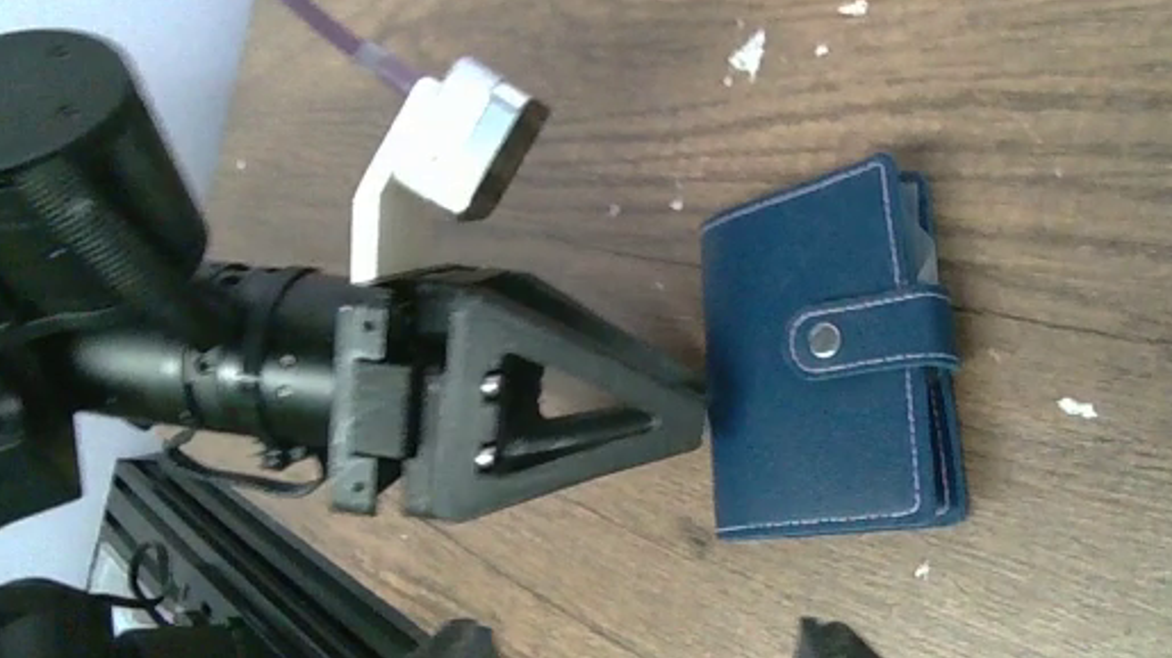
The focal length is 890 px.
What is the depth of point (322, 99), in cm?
55.5
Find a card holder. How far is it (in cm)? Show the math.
Pixel: (827, 308)
Endpoints: (819, 177), (842, 532)
Span in the image = √((842 - 819)² + (532 - 177)²) = 356 px
Physical span ≈ 10.3 cm
Distance = focal length · physical span / span in the image = 890 · 10.3 / 356 = 25.8 cm
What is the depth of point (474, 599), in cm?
37.5
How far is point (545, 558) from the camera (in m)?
0.350
